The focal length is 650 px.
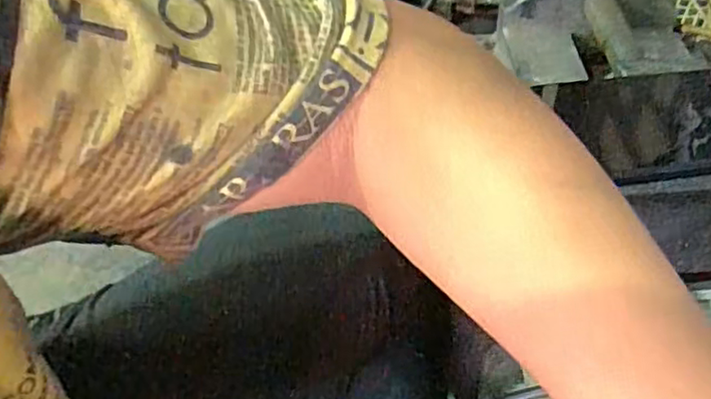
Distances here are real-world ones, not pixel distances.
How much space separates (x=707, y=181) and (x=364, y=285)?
9.30 inches

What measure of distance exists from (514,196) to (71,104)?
13.1 cm

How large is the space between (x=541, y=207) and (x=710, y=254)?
0.209 meters

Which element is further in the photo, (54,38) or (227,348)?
(227,348)

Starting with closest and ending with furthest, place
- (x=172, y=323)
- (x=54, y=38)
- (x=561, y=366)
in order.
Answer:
(x=54, y=38) → (x=561, y=366) → (x=172, y=323)

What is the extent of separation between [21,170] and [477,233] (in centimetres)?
13.3

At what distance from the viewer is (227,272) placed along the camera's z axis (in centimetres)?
46.1

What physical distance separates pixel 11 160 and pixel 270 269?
273mm

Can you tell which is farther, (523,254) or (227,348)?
(227,348)

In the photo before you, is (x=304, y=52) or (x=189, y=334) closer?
(x=304, y=52)

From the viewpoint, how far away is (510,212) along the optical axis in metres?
0.208

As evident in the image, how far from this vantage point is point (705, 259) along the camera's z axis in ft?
1.163

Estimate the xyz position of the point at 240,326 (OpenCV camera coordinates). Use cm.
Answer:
(-7.2, 8.4, 45.8)

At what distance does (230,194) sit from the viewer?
22.3 cm

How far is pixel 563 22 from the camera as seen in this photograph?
0.490 metres

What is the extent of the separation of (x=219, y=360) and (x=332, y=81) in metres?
0.295

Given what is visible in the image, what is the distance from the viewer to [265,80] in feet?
0.701

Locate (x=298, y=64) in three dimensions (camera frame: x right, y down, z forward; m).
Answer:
(-0.017, -0.044, 0.217)

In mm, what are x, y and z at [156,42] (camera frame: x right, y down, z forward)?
(-55, -45, 200)

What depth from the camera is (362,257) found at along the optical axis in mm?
458

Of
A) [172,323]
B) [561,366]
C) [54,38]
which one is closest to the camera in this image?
[54,38]

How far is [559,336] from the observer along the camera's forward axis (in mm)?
210

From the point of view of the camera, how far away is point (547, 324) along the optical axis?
0.692 feet
